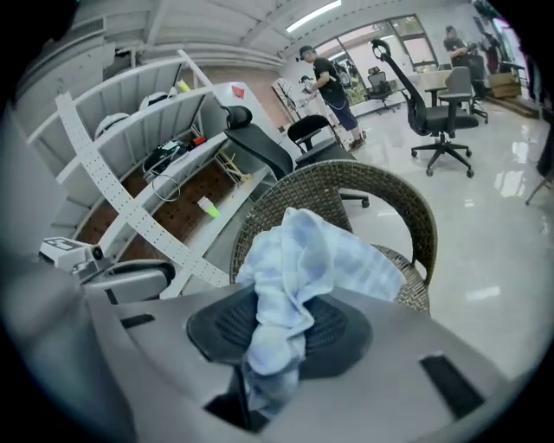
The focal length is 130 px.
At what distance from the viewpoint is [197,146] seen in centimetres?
66.6

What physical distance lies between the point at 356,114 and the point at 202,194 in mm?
4553

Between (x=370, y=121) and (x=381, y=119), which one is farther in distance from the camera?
(x=370, y=121)

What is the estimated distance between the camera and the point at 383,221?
0.77 meters

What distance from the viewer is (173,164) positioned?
0.56 metres

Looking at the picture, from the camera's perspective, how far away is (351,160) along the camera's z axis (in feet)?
1.00

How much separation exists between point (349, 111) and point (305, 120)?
36.37 inches

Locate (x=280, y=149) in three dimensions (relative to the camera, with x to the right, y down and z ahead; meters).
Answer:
(-0.010, -0.565, 1.008)

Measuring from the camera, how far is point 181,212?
109.5cm

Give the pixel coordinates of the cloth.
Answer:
[304, 260]

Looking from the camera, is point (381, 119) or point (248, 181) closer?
point (248, 181)

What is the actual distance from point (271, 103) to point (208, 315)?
3.43 m

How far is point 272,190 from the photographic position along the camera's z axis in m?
0.41

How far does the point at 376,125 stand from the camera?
78.95 inches

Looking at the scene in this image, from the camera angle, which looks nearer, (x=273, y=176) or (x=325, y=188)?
(x=325, y=188)

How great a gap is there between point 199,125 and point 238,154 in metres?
0.53

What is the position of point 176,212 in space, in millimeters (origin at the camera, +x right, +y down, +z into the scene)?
(-1027, -46, 1058)

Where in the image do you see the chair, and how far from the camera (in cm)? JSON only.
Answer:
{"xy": [346, 182], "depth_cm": 33.7}

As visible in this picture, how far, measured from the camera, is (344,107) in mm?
1293
